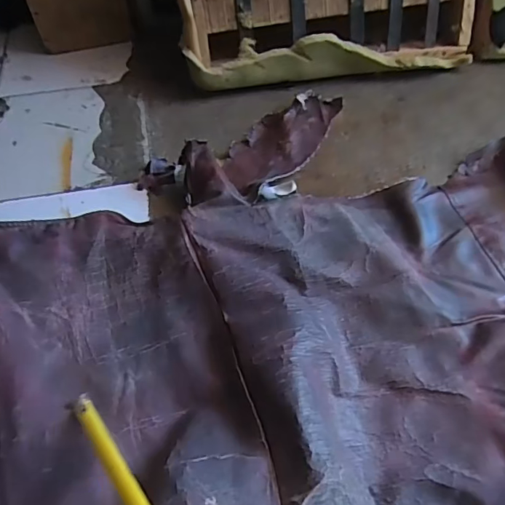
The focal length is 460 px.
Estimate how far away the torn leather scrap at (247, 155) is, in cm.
81.5
